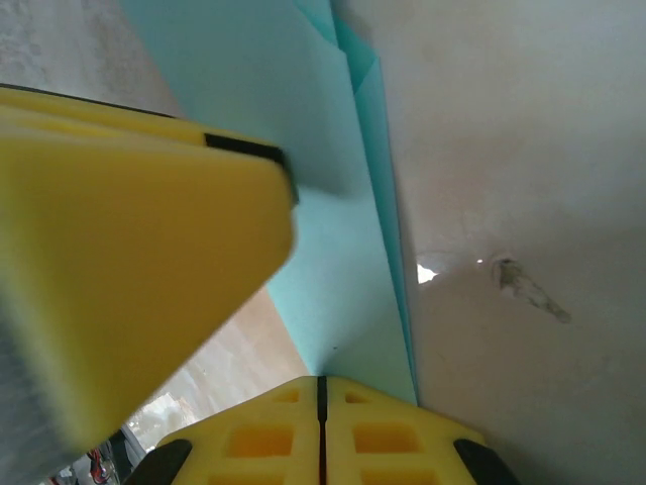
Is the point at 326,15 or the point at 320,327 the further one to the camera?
the point at 320,327

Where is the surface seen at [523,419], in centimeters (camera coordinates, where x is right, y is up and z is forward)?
(3.1, -2.7, 6.1)

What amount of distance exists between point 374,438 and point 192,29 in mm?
95

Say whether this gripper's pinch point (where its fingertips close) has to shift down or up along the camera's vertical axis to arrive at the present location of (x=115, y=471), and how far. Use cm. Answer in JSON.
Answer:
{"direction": "down", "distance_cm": 14.9}

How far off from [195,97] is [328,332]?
6.6cm

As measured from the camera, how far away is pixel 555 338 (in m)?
0.055

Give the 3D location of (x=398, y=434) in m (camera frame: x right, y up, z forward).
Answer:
(0.013, -0.033, 0.070)

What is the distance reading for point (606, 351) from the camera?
5.0 centimetres

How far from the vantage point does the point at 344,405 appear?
2.93 inches

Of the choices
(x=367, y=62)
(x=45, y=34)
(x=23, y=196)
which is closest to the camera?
(x=23, y=196)

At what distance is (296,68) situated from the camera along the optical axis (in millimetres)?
71

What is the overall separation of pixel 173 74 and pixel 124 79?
0.126ft

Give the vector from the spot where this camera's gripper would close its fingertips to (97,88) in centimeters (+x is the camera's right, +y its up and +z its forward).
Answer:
(-8.6, 9.5, 5.5)

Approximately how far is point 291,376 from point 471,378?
54mm

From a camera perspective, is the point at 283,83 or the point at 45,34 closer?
the point at 283,83

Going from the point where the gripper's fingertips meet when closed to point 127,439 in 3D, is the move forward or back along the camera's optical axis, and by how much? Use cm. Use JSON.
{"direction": "forward", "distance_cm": 20.8}

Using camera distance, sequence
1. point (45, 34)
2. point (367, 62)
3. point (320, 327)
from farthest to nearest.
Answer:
point (45, 34) → point (320, 327) → point (367, 62)

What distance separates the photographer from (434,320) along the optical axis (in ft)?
0.224

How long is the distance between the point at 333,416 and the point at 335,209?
1.47 inches

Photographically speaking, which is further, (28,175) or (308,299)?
(308,299)

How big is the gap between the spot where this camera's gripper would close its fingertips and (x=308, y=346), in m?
0.012

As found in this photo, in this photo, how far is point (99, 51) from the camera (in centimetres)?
13.8

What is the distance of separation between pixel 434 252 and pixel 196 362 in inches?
4.68

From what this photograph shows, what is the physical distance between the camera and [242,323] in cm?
11.7

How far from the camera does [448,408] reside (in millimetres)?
71

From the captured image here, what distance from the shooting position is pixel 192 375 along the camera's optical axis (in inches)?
6.26

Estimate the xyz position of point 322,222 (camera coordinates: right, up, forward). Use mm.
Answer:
(0, 5, 79)
